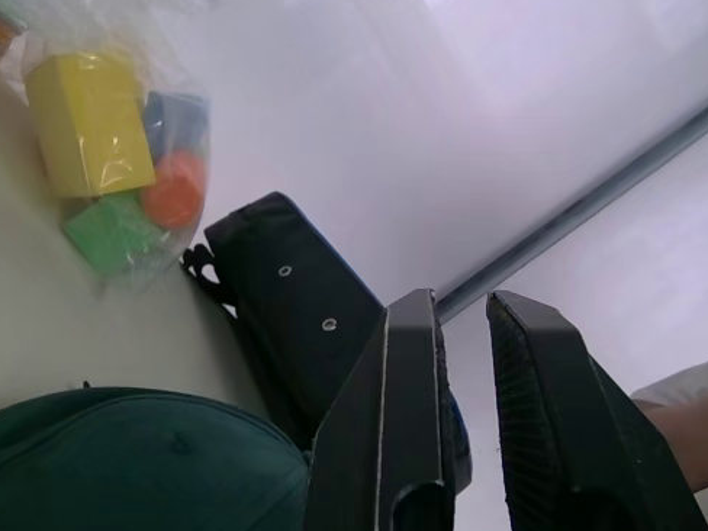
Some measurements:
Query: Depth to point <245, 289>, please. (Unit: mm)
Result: 575
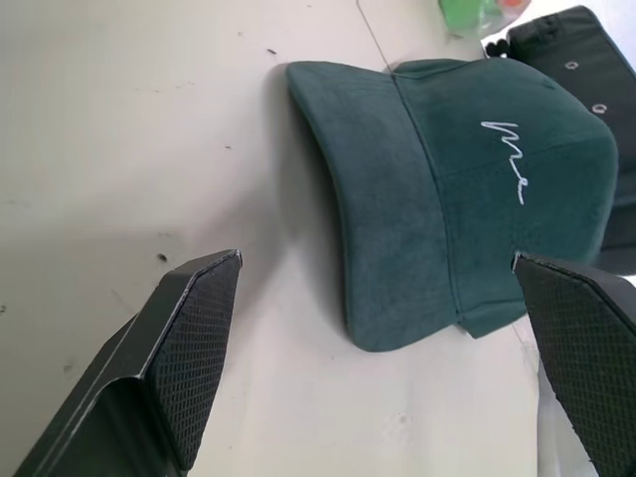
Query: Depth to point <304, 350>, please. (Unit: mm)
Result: 142
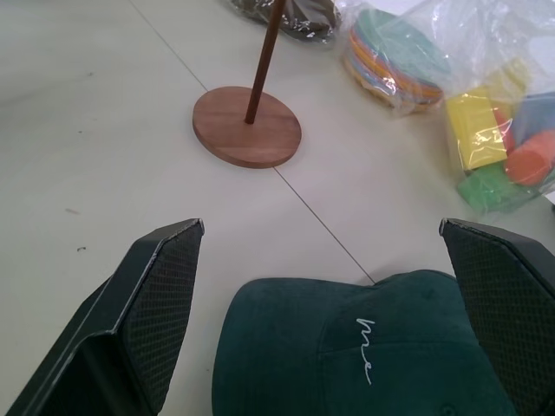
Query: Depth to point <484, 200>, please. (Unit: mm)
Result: 429
